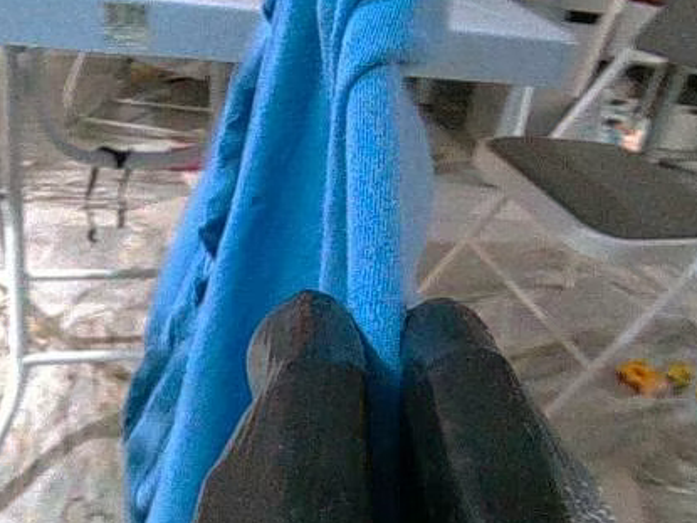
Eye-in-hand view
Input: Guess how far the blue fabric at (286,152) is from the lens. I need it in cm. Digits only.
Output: 13.8
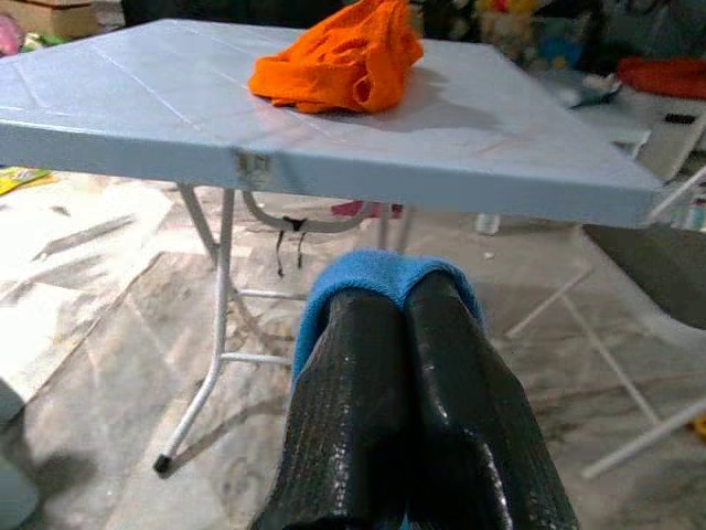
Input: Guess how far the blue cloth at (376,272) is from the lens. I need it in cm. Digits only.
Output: 9.1
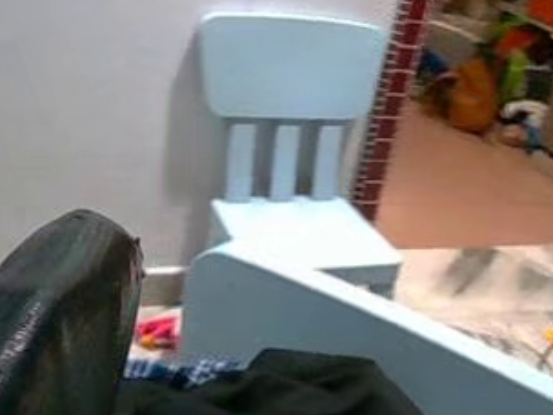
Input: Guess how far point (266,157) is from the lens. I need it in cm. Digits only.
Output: 144.7
